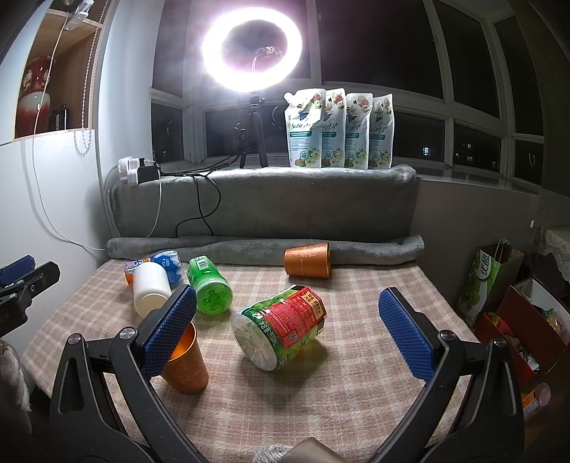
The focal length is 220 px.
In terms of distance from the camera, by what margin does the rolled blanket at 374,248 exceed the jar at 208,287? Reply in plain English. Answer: About 0.132 metres.
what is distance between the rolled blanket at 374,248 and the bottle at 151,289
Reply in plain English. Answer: roughly 0.426 metres
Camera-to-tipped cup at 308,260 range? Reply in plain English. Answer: 0.398 metres or so.
